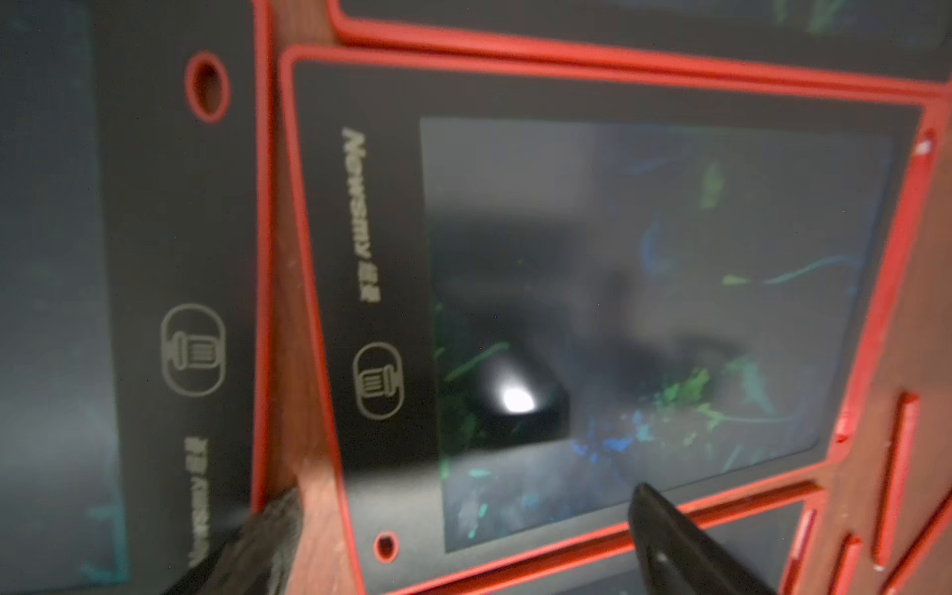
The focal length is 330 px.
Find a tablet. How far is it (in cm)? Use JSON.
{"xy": [603, 259], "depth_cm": 9.9}
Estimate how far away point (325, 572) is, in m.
0.101
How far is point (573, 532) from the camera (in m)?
0.123
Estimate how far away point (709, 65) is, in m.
0.093
